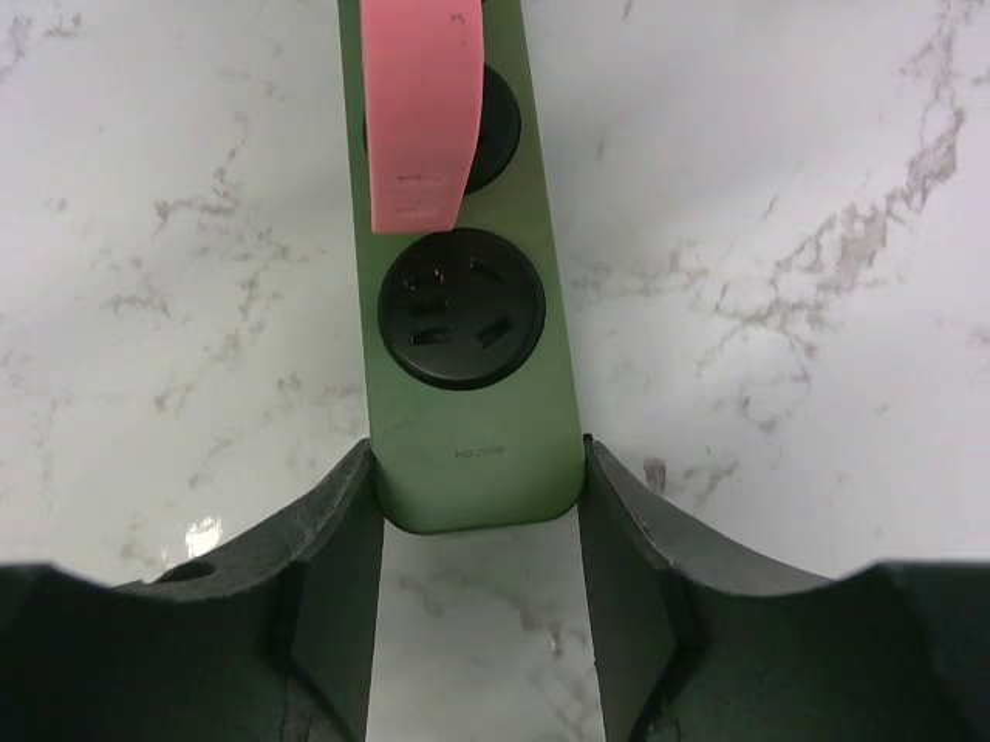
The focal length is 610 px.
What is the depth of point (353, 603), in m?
0.10
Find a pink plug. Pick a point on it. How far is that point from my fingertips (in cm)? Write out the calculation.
Where the fingertips would meet: pixel (484, 456), depth ≈ 14.9 cm
Pink plug: pixel (424, 45), depth ≈ 8.4 cm
Forward = object depth - fingertip depth = 8.4 - 14.9 = -6.5 cm
Right of the fingertips ≈ -0.8 cm
Down from the fingertips ≈ -6.6 cm
Straight-line distance = √(forward² + right² + down²) = √((-6.5)² + (-0.8)² + (-6.6)²) = 9.3 cm
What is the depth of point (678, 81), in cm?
17.4
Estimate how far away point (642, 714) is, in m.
0.08
